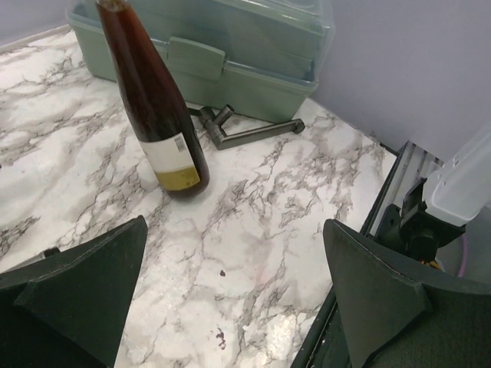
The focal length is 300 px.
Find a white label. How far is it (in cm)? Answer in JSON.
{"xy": [169, 156], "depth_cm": 38.9}
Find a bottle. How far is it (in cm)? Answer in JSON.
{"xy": [159, 116], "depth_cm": 35.8}
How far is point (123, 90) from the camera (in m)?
0.341
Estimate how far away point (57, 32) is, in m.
0.609
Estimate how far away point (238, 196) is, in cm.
49.9
